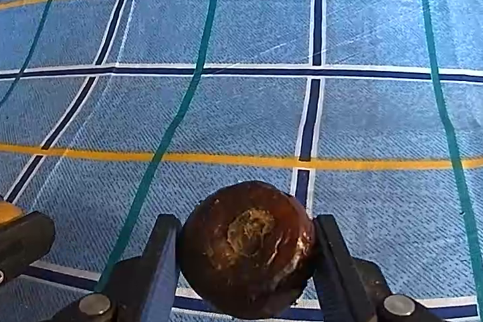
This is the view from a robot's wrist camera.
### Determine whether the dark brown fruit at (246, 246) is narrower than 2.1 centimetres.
no

